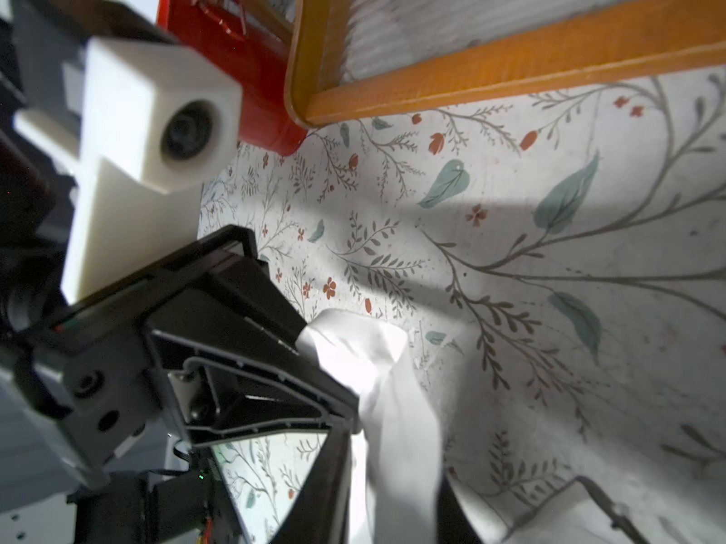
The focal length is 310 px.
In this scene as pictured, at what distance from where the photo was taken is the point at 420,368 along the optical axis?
17.0 centimetres

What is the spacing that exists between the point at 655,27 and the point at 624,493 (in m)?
0.138

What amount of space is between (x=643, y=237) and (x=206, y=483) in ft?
0.484

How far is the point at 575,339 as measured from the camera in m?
0.114

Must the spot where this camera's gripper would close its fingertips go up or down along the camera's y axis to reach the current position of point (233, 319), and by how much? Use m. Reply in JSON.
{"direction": "up", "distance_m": 0.034}

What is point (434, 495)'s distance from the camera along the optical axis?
0.204 ft

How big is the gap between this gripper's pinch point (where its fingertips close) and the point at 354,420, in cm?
1.1

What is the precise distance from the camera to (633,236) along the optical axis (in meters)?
0.102

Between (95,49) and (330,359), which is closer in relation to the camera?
(95,49)

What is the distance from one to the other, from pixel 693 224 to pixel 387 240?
13.9cm

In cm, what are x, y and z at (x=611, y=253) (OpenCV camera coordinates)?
(9.2, -0.6, 10.7)

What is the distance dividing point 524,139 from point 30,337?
0.602 feet

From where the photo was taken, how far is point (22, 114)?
9.1 centimetres

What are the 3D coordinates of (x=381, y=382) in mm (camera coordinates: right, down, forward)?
(6, 33, 98)

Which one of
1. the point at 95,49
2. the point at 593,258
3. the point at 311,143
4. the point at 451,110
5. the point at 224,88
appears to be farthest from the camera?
the point at 311,143

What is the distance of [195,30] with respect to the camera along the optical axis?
217 mm

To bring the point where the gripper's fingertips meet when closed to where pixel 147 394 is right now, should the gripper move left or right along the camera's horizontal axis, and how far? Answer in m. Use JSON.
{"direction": "left", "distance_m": 0.085}

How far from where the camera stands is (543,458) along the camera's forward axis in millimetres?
79

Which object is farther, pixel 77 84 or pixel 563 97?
pixel 563 97

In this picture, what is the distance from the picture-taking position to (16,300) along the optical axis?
0.124 meters

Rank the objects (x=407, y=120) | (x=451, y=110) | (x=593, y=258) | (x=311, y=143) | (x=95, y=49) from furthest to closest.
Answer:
(x=311, y=143), (x=407, y=120), (x=451, y=110), (x=593, y=258), (x=95, y=49)

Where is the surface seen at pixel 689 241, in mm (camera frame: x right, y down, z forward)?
(105, -9, 92)

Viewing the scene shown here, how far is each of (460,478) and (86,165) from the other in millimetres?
183

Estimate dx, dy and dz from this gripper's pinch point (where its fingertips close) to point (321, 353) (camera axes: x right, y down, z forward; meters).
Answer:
(-0.020, -0.024, 0.008)

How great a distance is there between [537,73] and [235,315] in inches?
5.30

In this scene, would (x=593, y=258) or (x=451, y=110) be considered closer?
(x=593, y=258)

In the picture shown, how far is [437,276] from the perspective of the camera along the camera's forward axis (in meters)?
0.166
